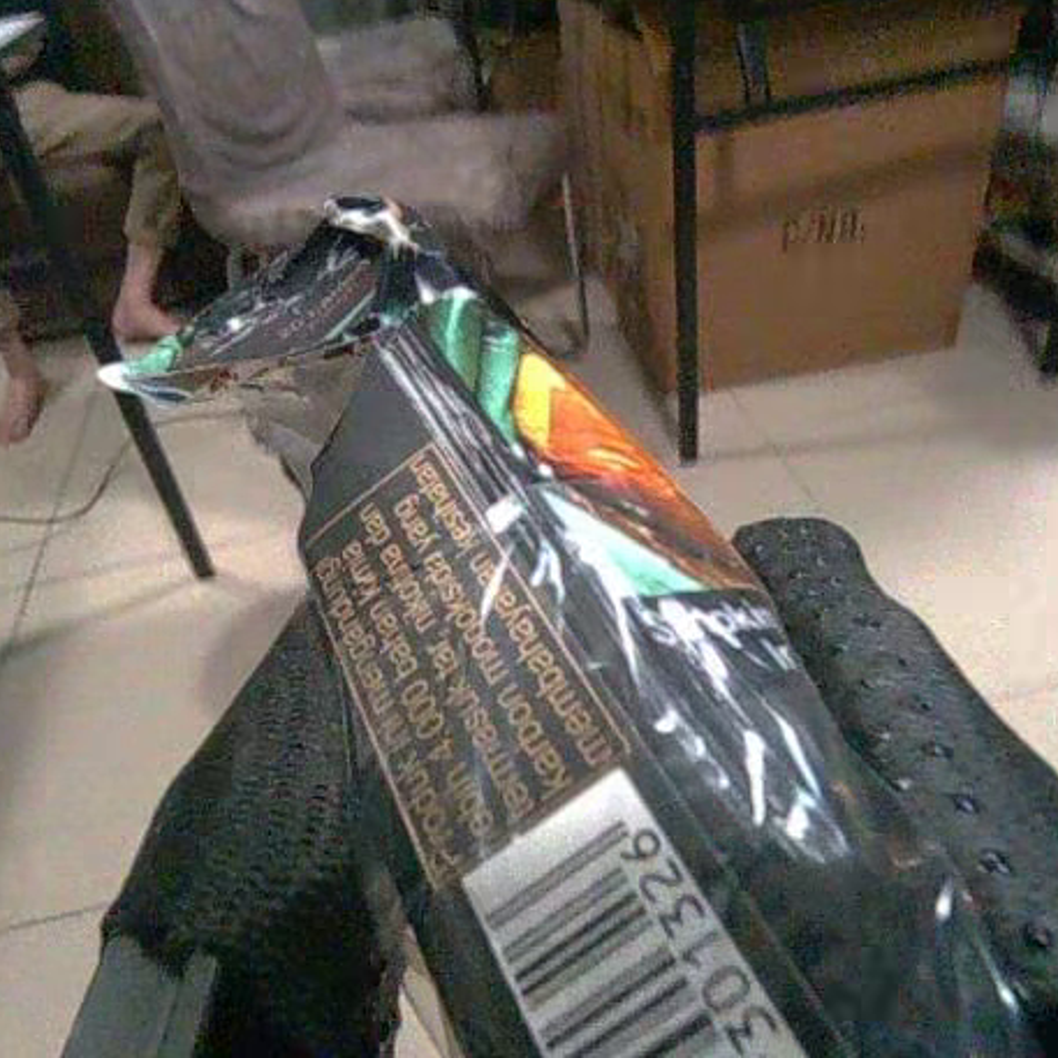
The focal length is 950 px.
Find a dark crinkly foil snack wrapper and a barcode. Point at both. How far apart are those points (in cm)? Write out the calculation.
Dark crinkly foil snack wrapper: at (642, 850), depth ≈ 5.8 cm
Barcode: at (621, 966), depth ≈ 5.7 cm
Difference across the image ≈ 0.7 cm
Depth difference = 5.8 - 5.7 = 0.1 cm
Total distance = sqrt(difference across the image^2 + depth difference^2) = sqrt(0.7^2 + 0.1^2) = 0.7 cm
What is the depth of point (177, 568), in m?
1.24
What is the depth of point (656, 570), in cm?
6.2
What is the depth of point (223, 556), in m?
1.26
